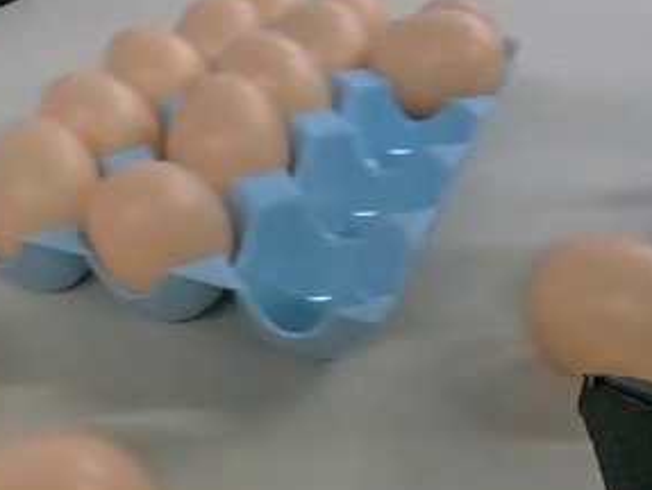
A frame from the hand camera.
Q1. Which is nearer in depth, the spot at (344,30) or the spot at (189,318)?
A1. The spot at (189,318).

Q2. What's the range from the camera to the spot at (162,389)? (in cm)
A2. 23.5cm.

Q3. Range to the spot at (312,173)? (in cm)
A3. 30.2cm.

